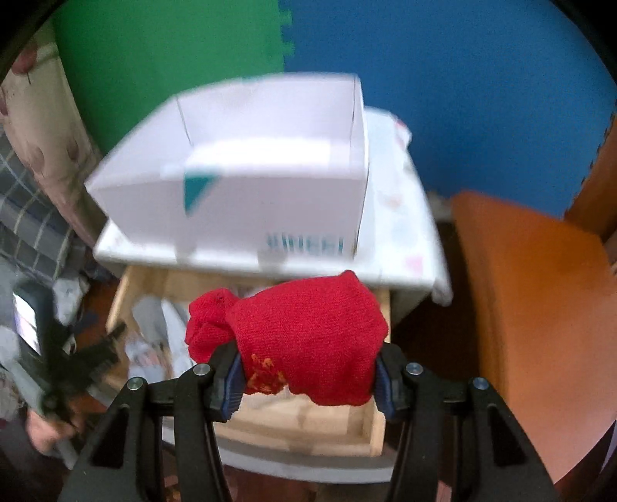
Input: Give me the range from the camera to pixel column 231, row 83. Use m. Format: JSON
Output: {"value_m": 0.282}
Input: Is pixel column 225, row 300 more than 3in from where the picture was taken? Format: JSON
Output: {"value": true}
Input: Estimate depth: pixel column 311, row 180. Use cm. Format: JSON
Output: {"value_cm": 16.1}
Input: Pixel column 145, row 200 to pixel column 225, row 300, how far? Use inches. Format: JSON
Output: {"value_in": 6.9}
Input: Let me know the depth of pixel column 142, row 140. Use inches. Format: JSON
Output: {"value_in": 9.9}
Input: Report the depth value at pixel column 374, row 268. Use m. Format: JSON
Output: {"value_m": 0.219}
